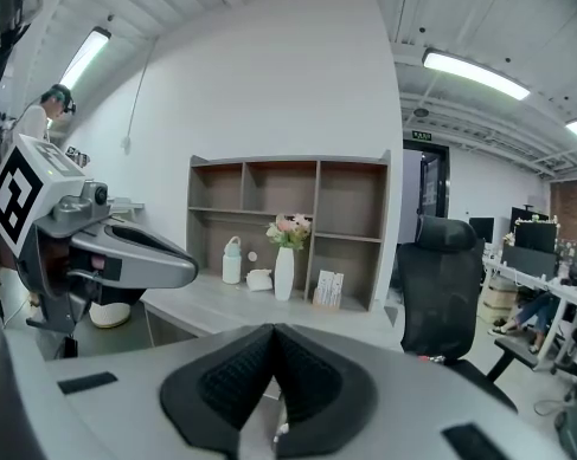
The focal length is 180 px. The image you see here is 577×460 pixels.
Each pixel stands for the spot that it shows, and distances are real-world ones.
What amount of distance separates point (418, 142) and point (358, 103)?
10.563 feet

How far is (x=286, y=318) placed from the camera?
1.781 feet

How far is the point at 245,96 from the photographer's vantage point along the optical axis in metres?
0.816

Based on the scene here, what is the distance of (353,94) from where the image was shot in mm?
695

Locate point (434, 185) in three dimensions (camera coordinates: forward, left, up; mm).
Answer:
(3056, -2935, 927)

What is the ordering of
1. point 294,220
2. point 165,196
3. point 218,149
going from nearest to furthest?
point 294,220, point 218,149, point 165,196

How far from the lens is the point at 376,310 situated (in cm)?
62.8

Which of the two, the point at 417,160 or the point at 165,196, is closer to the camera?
the point at 165,196

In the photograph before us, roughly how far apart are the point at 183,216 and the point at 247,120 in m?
0.661

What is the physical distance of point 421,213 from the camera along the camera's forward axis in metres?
3.406

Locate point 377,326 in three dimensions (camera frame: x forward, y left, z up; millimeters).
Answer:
(516, -299, -316)

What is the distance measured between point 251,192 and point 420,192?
13.208 ft

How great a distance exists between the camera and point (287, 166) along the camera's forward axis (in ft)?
2.412

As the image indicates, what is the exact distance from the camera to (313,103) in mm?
740

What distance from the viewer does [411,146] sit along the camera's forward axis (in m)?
2.997

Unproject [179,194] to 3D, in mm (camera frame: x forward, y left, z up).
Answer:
(965, 658, 224)

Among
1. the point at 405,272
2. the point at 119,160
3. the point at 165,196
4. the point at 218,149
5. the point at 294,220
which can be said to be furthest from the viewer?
the point at 119,160

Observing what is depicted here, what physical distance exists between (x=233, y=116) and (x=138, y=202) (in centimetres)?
97.7

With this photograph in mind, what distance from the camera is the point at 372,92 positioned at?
675 millimetres

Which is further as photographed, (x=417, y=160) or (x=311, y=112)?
(x=417, y=160)

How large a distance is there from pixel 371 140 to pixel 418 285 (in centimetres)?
67.1

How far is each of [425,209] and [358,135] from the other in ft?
11.922

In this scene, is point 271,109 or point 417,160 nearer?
point 271,109
